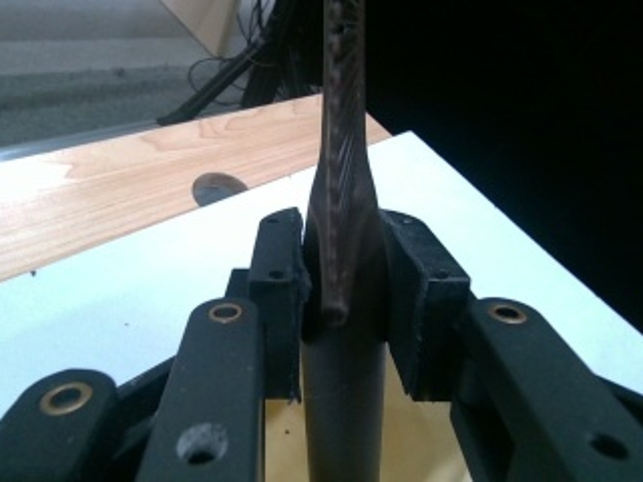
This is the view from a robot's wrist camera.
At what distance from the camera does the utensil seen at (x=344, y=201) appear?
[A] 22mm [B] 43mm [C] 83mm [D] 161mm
[C] 83mm

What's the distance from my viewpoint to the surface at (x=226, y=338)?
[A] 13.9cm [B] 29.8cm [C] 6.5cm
[C] 6.5cm

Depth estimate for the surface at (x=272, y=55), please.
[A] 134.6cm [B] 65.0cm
[A] 134.6cm

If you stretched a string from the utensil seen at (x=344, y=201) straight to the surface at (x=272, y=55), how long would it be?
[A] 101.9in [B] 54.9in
[B] 54.9in

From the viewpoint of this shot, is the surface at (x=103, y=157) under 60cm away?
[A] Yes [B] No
[A] Yes

